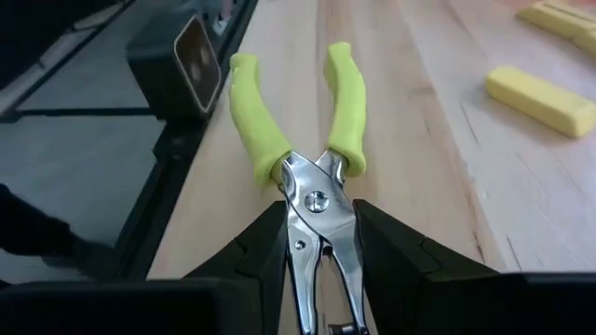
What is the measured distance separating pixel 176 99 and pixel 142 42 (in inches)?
1.21

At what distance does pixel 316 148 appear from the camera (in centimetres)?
16.3

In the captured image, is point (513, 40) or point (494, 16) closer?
point (513, 40)

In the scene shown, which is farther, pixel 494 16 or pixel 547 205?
pixel 494 16

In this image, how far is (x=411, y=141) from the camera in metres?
0.16

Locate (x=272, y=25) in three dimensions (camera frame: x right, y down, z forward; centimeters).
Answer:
(-2.2, -12.6, 26.9)

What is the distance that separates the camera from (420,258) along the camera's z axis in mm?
64

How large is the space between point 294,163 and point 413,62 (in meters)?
0.15

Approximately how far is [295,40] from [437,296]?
0.23 meters

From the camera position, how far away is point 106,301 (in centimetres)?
3.3

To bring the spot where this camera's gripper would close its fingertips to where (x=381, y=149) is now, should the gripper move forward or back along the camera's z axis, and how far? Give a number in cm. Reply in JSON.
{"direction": "forward", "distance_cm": 5.0}

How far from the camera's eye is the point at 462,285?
4.7 centimetres

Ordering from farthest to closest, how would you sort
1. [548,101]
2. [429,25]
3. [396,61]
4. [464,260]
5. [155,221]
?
[429,25] → [396,61] → [548,101] → [155,221] → [464,260]

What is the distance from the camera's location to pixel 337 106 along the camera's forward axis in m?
0.13

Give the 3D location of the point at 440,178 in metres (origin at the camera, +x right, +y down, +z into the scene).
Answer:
(0.069, 0.005, 0.145)

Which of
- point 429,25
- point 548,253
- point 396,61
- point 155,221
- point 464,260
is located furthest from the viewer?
point 429,25

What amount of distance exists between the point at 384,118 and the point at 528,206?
8.1cm

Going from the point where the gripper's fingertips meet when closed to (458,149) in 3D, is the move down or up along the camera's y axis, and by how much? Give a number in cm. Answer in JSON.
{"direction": "up", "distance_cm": 2.8}

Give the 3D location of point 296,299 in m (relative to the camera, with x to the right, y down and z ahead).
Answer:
(0.000, 0.038, 0.086)

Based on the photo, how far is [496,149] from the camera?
0.15 m

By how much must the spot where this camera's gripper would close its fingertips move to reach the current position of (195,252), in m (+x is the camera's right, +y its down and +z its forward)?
(-0.053, 0.017, 0.017)

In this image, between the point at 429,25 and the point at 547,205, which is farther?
the point at 429,25

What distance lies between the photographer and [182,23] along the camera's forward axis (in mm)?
155

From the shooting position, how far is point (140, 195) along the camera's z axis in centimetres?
15.3

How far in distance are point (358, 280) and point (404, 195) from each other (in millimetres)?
62

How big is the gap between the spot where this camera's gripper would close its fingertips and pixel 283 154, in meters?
0.03
